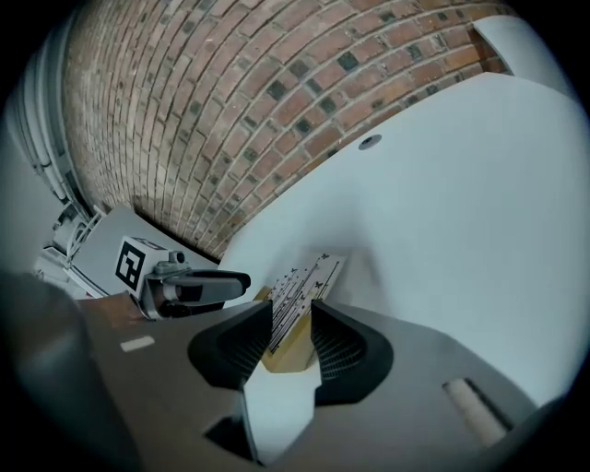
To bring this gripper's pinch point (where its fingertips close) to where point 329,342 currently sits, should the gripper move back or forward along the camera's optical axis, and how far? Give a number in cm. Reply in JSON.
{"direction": "back", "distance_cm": 2.6}

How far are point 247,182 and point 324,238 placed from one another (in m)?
0.40

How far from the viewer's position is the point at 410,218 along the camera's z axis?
0.12 metres

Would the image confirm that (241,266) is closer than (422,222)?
No

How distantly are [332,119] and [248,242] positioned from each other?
0.46m

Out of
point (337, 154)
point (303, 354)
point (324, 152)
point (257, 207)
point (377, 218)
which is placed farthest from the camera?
point (257, 207)

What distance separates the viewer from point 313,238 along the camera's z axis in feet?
0.75

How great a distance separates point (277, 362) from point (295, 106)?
0.48 metres

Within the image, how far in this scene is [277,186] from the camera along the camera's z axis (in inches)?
19.03

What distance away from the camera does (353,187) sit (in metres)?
0.22

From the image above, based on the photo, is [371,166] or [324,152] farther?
[324,152]

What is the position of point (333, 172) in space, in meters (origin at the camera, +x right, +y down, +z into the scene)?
(0.093, -0.144, 0.304)

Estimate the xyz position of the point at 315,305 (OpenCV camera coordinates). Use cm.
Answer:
(1.7, 5.5, 9.8)

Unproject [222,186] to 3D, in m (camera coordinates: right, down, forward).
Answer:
(-0.282, -0.188, 0.502)

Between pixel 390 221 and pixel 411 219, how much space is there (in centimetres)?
2.4

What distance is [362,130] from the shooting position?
12.00 inches

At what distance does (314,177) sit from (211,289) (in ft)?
1.14

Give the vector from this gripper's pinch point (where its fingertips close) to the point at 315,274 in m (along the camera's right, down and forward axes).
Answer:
(0.034, -0.003, 0.059)

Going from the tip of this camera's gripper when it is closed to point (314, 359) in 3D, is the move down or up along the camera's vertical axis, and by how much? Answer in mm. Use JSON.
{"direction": "down", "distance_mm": 76}

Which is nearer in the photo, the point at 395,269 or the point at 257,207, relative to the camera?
the point at 395,269

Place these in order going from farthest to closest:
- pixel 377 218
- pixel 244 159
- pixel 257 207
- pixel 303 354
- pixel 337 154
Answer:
pixel 257 207 > pixel 244 159 > pixel 337 154 > pixel 377 218 > pixel 303 354

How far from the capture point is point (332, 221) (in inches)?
8.57

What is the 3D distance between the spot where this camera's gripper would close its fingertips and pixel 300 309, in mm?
45

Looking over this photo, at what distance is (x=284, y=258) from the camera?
0.26 metres

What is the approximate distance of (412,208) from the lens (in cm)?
12.6

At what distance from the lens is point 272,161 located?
0.41 m

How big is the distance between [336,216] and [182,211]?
79.8cm
